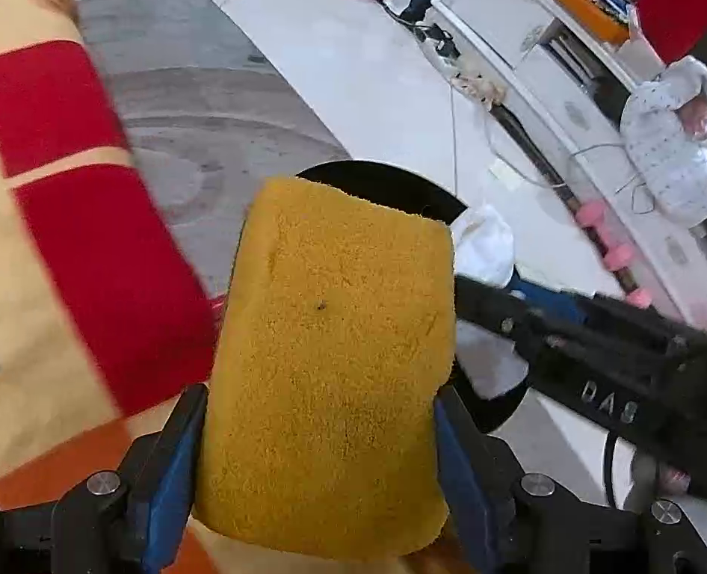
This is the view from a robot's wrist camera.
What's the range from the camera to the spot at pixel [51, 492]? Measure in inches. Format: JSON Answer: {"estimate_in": 5.3}
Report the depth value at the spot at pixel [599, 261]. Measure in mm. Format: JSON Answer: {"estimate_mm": 1347}
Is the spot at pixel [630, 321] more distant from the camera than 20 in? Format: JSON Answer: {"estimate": false}
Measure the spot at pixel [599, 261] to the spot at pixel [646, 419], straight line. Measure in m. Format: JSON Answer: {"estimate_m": 1.432}
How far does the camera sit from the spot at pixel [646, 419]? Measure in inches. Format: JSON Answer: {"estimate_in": 4.4}
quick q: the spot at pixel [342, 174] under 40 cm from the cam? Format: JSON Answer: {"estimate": true}
